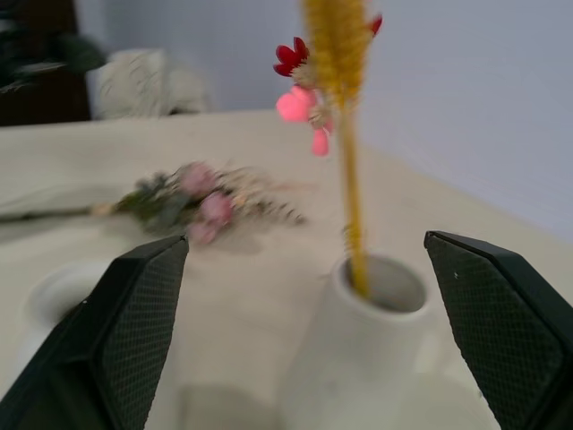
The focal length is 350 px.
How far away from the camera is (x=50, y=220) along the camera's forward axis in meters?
0.413

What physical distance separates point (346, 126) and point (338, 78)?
2.5cm

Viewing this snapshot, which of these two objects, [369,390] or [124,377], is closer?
[124,377]

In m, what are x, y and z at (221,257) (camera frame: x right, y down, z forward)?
(-0.068, 0.050, 0.404)

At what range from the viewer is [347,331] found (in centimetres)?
18.6

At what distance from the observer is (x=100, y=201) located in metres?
0.463

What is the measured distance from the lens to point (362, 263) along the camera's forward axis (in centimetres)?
20.7

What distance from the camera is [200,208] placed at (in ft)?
1.295

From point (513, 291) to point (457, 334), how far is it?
2.5 cm

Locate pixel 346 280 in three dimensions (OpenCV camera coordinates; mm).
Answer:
(37, 39, 204)

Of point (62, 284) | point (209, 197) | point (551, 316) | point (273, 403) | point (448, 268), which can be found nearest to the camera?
point (551, 316)

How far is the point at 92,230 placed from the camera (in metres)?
0.410

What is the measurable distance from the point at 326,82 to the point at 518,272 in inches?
5.60

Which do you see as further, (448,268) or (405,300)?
(405,300)

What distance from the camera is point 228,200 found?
1.331 ft

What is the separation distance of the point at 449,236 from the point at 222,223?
31.6 centimetres

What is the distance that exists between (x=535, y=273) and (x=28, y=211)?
19.64 inches

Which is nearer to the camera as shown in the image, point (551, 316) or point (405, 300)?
point (551, 316)

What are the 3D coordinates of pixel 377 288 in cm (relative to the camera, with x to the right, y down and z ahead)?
(5.8, 4.5, 21.4)

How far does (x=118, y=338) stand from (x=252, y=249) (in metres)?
0.364

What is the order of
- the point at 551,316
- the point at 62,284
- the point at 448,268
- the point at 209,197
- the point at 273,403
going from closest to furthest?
1. the point at 551,316
2. the point at 448,268
3. the point at 62,284
4. the point at 273,403
5. the point at 209,197

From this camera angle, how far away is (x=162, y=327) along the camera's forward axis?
8.0 centimetres

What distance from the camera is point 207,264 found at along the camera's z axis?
391 millimetres
